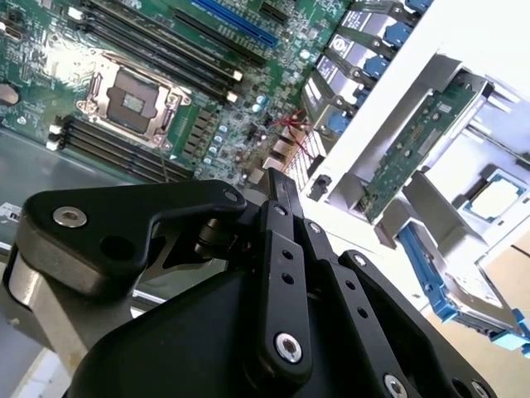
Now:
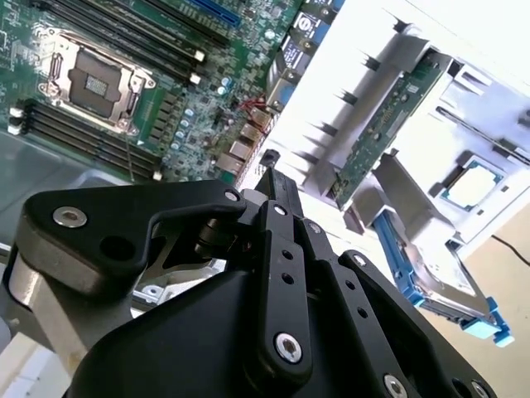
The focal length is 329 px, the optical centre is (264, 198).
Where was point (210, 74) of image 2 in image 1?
[245, 92]
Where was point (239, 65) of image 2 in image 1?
[274, 83]
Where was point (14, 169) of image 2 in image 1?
[54, 185]
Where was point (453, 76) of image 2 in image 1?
[486, 97]
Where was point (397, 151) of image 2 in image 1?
[428, 168]
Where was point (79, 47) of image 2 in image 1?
[119, 67]
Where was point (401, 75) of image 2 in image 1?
[430, 93]
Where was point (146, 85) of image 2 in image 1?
[182, 103]
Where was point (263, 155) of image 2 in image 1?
[316, 180]
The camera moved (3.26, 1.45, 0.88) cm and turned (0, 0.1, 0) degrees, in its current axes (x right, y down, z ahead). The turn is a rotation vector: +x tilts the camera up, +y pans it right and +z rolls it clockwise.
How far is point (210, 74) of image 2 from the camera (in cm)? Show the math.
In image 1: (245, 92)
Lens distortion: small
Without the rotation = (245, 92) rotated by (0, -0.1, 0) degrees = (244, 92)
Shift in x = 244 - 210 = 34 px
Pixels from centre = 244 - 264 = -20 px
Depth = (focal length * move right - pixels from centre * move ahead) / shift = (329 * 3.26 - (-20) * 0.88) / 34 = (1072.54 - (-17.6)) / 34 = 1090.14 / 34 = 32.1 cm
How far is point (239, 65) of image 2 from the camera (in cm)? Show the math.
In image 1: (274, 83)
Lens distortion: small
Without the rotation = (274, 83) rotated by (0, -0.1, 0) degrees = (273, 83)
Shift in x = 273 - 239 = 34 px
Pixels from centre = 273 - 264 = 9 px
Depth = (focal length * move right - pixels from centre * move ahead) / shift = (329 * 3.26 - 9 * 0.88) / 34 = (1072.54 - 7.92) / 34 = 1064.62 / 34 = 31.3 cm
